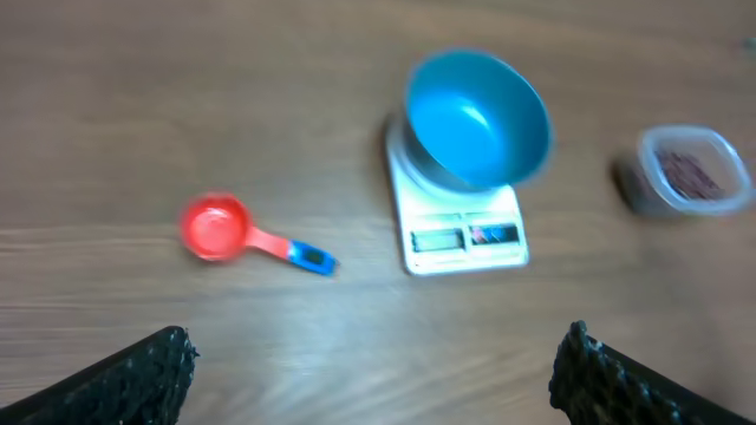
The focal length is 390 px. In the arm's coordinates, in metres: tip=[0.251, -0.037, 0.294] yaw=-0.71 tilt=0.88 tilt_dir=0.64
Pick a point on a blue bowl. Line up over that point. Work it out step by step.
Blue bowl: pixel (474, 105)
Going straight down, the gripper lands at: (294, 366)
Gap right in the picture: about 0.186 m
Gap up in the picture: about 0.302 m
Picture right, in the arm's axes = (cos(yaw), sin(yaw)) = (cos(-0.71), sin(-0.71)) = (0.758, -0.652)
Picture up, in the arm's axes = (-sin(yaw), cos(yaw)) = (0.652, 0.758)
Move = gap right * picture right + gap up * picture up = 0.186 * (0.758, -0.652) + 0.302 * (0.652, 0.758) = (0.338, 0.108) m
New position = tip + move = (0.251, -0.037) + (0.338, 0.108) = (0.589, 0.071) m
Length of the move = sqrt(0.338^2 + 0.108^2) = 0.355 m
Lined up before the move (within 0.02 m)? 0.355 >= 0.02, so no
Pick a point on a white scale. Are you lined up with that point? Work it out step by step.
White scale: pixel (463, 229)
Going straight down, the gripper lands at: (294, 366)
Gap right in the picture: about 0.176 m
Gap up in the picture: about 0.150 m
Picture right, in the arm's axes = (cos(yaw), sin(yaw)) = (cos(-0.71), sin(-0.71)) = (0.758, -0.652)
Picture up, in the arm's axes = (-sin(yaw), cos(yaw)) = (0.652, 0.758)
Move = gap right * picture right + gap up * picture up = 0.176 * (0.758, -0.652) + 0.150 * (0.652, 0.758) = (0.231, -0.001) m
New position = tip + move = (0.251, -0.037) + (0.231, -0.001) = (0.482, -0.038) m
Length of the move = sqrt(0.231^2 + (-0.001)^2) = 0.231 m
Lined up (within 0.02 m)? 0.231 >= 0.02, so no
